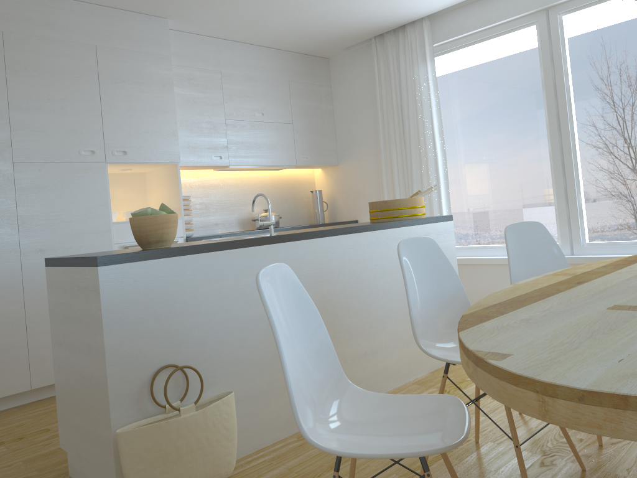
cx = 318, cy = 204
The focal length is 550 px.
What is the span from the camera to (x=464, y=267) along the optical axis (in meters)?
4.84

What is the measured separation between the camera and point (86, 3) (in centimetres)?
394

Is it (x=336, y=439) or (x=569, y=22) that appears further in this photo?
(x=569, y=22)

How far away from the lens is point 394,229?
10.7 ft

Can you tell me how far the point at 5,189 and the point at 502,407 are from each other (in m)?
3.18

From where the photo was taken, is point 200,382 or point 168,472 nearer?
point 168,472

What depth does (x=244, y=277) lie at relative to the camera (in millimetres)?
2504

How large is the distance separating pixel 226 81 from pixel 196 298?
3049 millimetres

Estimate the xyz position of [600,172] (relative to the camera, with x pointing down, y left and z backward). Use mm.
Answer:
(-238, -2088, -4076)

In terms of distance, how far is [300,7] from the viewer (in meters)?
4.40

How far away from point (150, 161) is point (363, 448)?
331cm

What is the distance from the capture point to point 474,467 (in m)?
2.13

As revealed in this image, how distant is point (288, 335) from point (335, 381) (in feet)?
0.85

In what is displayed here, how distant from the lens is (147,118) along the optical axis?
419 centimetres

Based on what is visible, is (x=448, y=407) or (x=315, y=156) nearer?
(x=448, y=407)

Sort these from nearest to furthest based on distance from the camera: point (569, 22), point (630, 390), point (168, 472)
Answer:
point (630, 390) → point (168, 472) → point (569, 22)

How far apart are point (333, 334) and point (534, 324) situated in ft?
5.56

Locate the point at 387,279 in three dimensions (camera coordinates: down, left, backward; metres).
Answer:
(0.43, -0.40, -3.20)

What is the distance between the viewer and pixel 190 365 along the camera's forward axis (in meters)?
2.28

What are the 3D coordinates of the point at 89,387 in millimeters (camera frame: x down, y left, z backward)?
(723, 903, -2174)

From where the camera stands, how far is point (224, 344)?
241cm

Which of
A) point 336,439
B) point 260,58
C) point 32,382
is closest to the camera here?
point 336,439

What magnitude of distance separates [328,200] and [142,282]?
3953 millimetres
